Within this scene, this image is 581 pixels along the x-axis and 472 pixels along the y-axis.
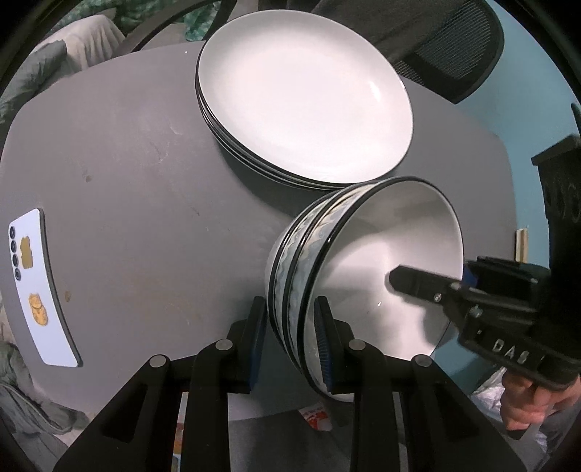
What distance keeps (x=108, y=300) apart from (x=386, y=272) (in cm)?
19.9

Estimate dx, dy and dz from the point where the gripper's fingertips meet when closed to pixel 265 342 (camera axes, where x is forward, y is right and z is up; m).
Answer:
(0.022, -0.017, -0.037)

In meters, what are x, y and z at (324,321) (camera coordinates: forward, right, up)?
(0.089, 0.014, -0.033)

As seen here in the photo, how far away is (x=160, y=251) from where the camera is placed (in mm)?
129

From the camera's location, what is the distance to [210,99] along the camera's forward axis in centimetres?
9.8

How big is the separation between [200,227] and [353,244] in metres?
0.099

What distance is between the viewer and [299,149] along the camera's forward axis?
134mm

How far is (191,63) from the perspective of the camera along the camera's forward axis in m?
0.125

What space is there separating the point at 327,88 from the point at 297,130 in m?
0.052

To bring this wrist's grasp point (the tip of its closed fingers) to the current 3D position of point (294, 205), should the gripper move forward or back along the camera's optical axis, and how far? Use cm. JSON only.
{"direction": "forward", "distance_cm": 2.4}

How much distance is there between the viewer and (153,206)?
12.7 centimetres

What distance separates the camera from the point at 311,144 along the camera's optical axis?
0.139m

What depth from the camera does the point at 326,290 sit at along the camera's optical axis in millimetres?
134

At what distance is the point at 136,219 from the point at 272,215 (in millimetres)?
95

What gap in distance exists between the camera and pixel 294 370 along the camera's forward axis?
15.9 cm

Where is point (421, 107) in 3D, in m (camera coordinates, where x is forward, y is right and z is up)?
(0.194, 0.156, 0.162)

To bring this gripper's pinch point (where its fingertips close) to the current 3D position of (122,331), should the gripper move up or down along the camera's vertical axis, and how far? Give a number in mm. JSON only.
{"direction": "down", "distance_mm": 29}

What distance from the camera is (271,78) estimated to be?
129 mm

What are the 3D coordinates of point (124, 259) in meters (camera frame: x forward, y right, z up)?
(0.122, -0.112, -0.010)

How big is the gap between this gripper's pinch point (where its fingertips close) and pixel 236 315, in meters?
0.042

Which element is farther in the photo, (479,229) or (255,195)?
(479,229)

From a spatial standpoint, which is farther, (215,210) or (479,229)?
(479,229)

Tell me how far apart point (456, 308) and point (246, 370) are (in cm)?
9.4

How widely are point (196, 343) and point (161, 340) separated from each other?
0.027 meters
